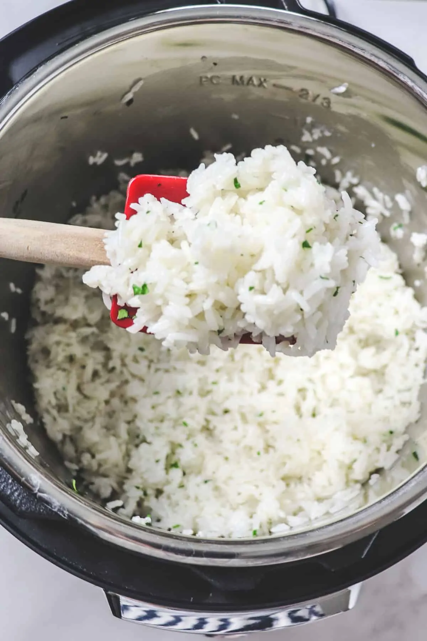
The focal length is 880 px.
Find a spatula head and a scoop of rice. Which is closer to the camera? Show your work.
Spatula head: at (132, 196), depth ≈ 34.5 cm
Scoop of rice: at (242, 258), depth ≈ 30.1 cm
Comparison: 30.1 < 34.5
Closer to the camera: scoop of rice
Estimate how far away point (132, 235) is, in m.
0.309
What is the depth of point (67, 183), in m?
0.401
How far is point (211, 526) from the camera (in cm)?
36.9
